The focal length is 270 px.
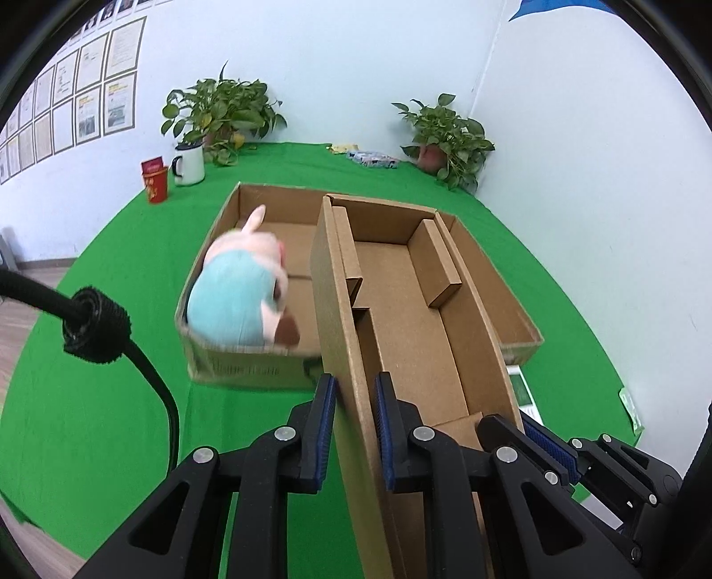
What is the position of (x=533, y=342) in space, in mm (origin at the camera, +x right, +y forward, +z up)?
(237, 306, -45)

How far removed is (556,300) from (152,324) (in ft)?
2.796

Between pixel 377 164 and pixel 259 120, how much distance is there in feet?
1.583

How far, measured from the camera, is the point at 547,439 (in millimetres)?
101

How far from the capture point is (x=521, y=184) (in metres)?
0.787

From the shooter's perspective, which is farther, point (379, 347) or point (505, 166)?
point (505, 166)

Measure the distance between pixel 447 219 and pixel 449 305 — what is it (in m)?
0.451

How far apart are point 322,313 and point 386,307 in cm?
4.1

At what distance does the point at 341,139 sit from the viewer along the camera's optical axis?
3.600ft

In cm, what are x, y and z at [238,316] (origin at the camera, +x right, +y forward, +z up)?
(-10.0, 22.2, -0.6)

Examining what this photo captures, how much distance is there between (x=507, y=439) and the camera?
0.105 meters

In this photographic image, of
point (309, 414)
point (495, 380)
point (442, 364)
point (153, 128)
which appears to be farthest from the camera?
point (153, 128)

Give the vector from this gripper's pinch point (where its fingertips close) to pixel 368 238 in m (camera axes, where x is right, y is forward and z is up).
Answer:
(0.010, 0.049, 0.082)

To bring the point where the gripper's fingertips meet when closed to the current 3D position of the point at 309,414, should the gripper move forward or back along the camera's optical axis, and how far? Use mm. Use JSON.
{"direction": "back", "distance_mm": 40}

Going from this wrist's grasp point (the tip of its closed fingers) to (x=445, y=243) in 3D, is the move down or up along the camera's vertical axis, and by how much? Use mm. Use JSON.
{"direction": "up", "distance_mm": 76}

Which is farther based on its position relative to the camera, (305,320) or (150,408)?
(305,320)

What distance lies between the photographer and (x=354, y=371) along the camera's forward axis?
0.106m

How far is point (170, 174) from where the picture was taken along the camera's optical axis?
0.653 metres

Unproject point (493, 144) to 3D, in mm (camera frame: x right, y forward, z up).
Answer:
(587, 894, 690)

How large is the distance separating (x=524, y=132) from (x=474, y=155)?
0.267 metres

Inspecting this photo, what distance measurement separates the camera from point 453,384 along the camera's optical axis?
0.491ft

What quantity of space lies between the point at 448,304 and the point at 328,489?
0.197 m

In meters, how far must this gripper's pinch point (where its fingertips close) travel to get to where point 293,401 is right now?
0.168

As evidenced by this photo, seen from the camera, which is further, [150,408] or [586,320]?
[586,320]

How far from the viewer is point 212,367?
0.766 feet

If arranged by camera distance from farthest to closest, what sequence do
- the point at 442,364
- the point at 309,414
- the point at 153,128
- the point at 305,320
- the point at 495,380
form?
the point at 153,128, the point at 305,320, the point at 442,364, the point at 495,380, the point at 309,414

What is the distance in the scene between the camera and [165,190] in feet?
1.692
